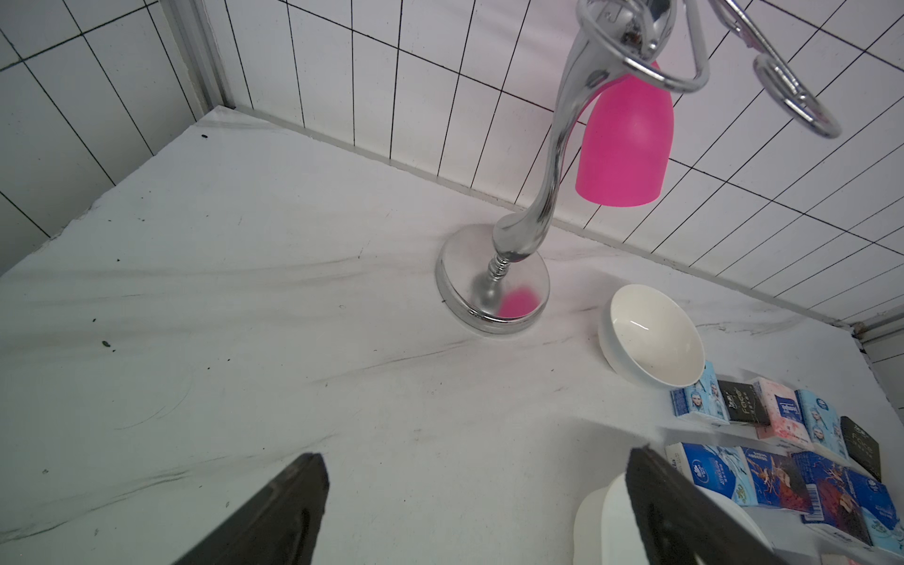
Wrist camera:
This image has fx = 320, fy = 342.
Measure how far the pink cup sits above or below the gripper's centerline in the wrist view. In m, please. Round it. Number only. Positive means down. -> -0.07
The gripper tips — how far from the round white bowl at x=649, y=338, in m? Round it. Number only. -> 0.38
How far are the fingers' ends from the chrome stand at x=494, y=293, in m? Round it. Number only. -> 0.28
Work out how far left or right the pink cup is from the claw. In m, please. Round it. Number only. Count right as positive. -> +0.13
